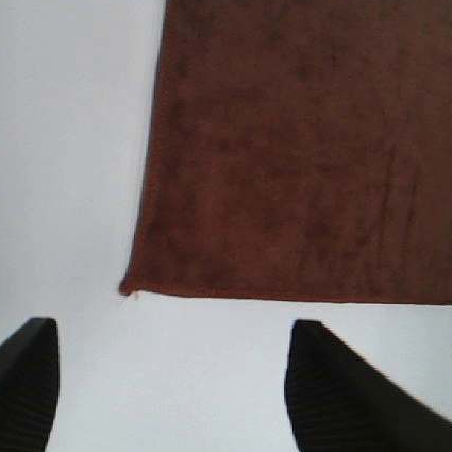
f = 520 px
What distance along the pointing axis separates the jaws from the towel at (x=321, y=147)? I need it in millimeters. Leave out the unit.
=> 208
how far is the towel at (x=321, y=147) off the gripper centerline, left or right? I need it in millimeters.
=> right 91
